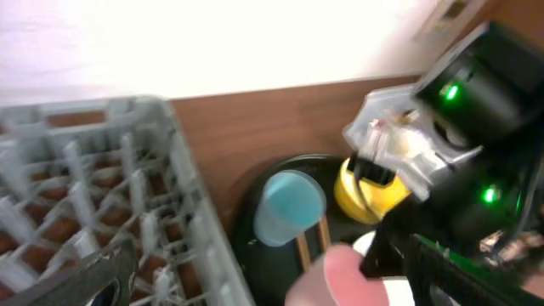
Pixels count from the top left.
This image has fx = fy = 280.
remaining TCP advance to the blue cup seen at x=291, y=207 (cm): 23.9
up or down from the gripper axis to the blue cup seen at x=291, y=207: down
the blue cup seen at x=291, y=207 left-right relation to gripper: right
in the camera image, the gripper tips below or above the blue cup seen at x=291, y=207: below
